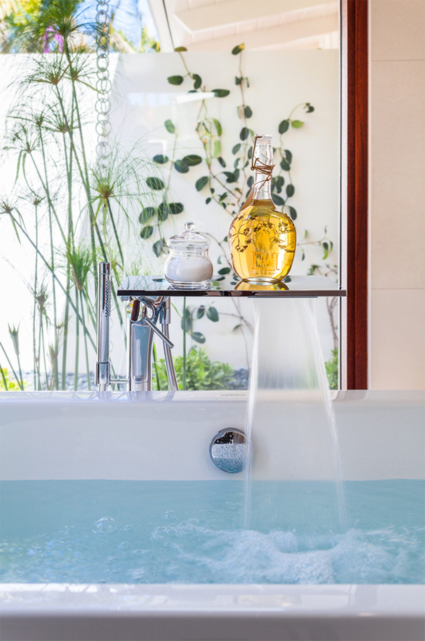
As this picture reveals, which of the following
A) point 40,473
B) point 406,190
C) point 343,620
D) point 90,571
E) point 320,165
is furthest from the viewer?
point 320,165

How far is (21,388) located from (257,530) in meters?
1.34

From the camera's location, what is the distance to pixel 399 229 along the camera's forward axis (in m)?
1.94

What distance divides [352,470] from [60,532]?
745 mm

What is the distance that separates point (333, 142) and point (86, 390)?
134cm

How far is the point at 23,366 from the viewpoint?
2336mm

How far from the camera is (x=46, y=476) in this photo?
4.97 feet

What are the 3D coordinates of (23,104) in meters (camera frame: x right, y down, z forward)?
(-0.72, -0.82, 2.23)

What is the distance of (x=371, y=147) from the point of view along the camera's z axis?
193cm

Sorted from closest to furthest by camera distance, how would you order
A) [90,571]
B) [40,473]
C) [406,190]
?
[90,571], [40,473], [406,190]

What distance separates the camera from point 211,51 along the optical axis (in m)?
2.24

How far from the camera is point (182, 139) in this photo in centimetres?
229

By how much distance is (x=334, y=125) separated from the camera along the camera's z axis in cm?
227

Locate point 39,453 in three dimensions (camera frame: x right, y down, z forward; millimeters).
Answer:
(-451, 346, 1521)

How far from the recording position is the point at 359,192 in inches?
78.2

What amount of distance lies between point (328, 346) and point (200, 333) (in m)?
0.53

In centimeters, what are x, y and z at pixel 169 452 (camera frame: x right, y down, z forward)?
(-11, 35, 153)

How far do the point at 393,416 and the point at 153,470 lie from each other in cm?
65

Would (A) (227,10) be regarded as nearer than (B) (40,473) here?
No

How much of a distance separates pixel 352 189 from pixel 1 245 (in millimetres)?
1346

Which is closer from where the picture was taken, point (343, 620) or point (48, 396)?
point (343, 620)

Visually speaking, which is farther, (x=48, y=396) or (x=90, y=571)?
(x=48, y=396)

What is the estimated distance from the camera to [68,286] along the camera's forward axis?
7.41 feet
